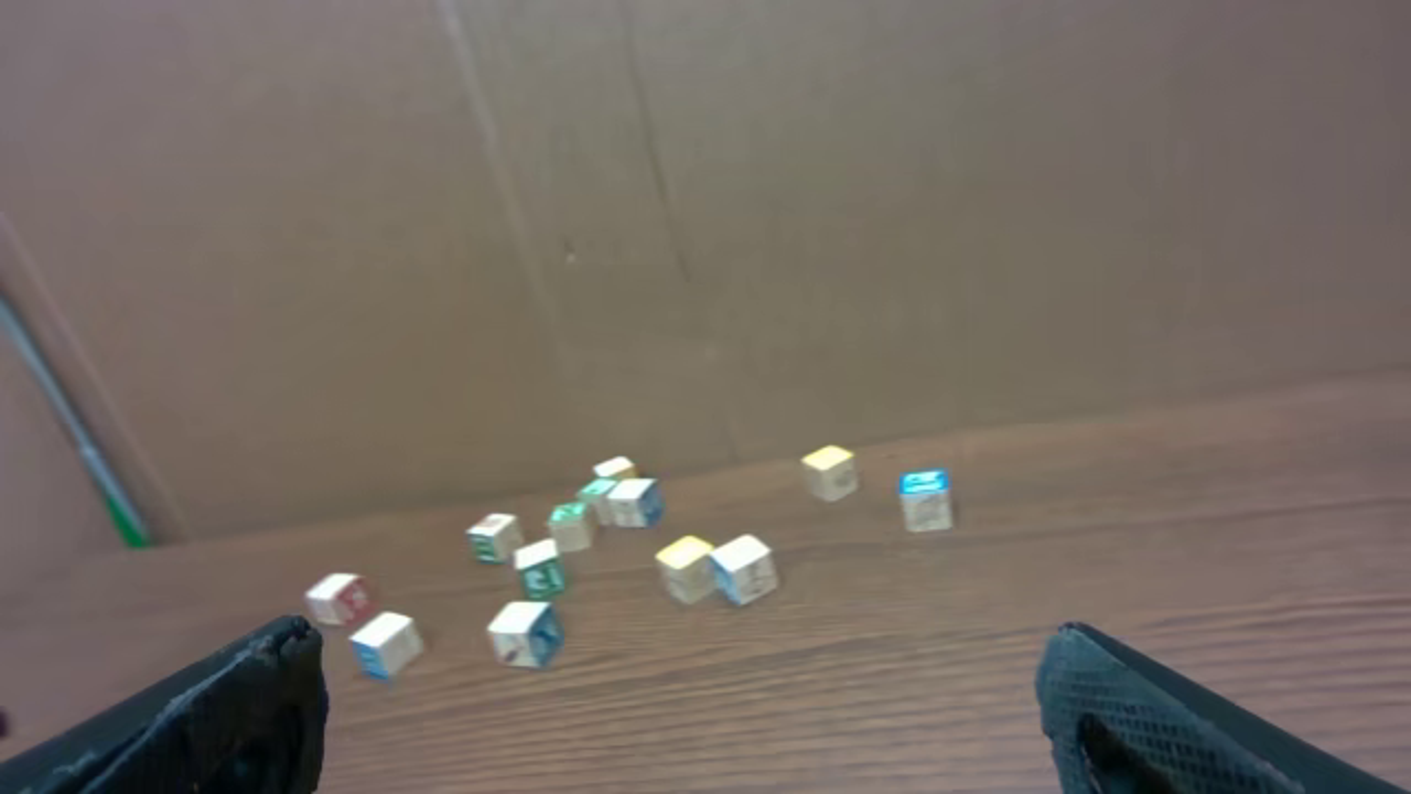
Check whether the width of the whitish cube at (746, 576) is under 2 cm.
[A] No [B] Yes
A

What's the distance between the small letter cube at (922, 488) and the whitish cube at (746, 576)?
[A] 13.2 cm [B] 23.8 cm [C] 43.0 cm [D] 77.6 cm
A

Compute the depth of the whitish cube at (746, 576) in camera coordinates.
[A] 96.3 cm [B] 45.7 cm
B

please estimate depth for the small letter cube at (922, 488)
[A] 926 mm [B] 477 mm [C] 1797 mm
B

